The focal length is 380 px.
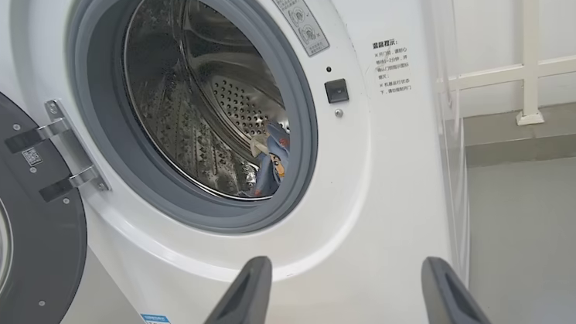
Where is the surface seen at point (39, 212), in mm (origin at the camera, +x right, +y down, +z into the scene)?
(-317, 66, 515)

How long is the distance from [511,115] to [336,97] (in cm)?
88.7

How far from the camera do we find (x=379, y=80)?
33.7 cm

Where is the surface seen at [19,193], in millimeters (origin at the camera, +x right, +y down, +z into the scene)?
(-329, 41, 498)

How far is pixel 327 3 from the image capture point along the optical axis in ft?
1.12

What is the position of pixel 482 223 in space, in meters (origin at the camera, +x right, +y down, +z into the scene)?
(0.454, 0.142, 0.827)

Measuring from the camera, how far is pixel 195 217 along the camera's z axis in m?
0.54

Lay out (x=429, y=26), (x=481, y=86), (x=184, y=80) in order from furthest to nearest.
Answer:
(x=481, y=86) → (x=184, y=80) → (x=429, y=26)

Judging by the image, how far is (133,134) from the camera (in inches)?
21.88

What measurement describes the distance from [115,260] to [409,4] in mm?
581

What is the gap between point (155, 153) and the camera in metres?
0.58

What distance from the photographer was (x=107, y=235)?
0.61m

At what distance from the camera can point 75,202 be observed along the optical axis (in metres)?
0.55

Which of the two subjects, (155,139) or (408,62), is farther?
(155,139)

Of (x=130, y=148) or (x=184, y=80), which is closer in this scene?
(x=130, y=148)

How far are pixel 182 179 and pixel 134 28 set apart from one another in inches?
8.15

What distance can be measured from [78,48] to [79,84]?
4.7 centimetres

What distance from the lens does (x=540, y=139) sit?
958 millimetres

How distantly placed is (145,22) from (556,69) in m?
0.97

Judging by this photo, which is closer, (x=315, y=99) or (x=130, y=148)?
(x=315, y=99)

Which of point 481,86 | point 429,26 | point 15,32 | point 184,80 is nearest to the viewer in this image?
point 429,26

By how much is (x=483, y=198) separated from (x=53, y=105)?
35.24 inches

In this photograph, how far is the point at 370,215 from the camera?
406mm
